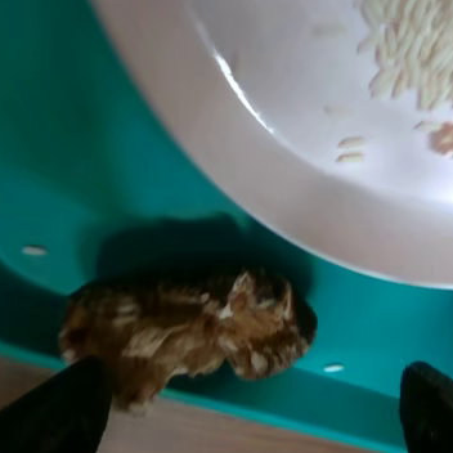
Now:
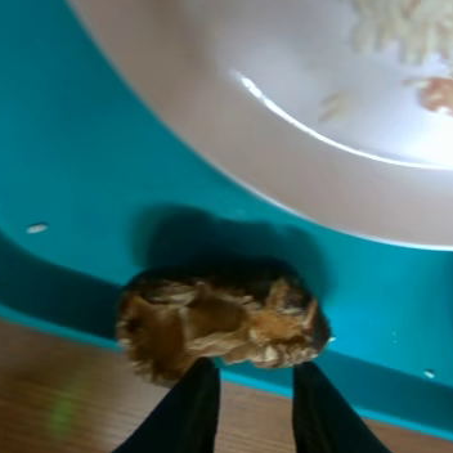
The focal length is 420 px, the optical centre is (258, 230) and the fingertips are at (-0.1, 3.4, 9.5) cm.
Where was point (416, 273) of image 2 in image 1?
[417, 310]
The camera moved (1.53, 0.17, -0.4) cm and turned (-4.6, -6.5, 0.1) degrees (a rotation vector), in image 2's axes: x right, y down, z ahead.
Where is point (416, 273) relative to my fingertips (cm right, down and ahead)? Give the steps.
Match in image 1: (417, 310)
Lens distortion: small
With the camera's turn undone = (417, 310) rotated by (4.6, 6.5, -0.1) degrees = (472, 278)
Parallax in x = 472 − 416 = 56 px
Pixels from centre = 472 − 258 = 214 px
Depth = (focal length × move right − pixels from centre × move ahead) / parallax = (420 × 1.53 − 214 × (-0.4)) / 56 = (642.6 − (-85.6)) / 56 = 728.2 / 56 = 13.0 cm
Right of the camera = (x − centre x) × depth / focal length = (416 − 258) × 13.0 / 420 = 4.9 cm
Down from the camera = (y − centre y) × depth / focal length = (273 − 230) × 13.0 / 420 = 1.3 cm
From the fingertips = (right, down, depth) − fingertips = (4.9, 1.3, 13.0) − (-0.1, 3.4, 9.5) = (5.0, -2.1, 3.5) cm
Between the fingers? no
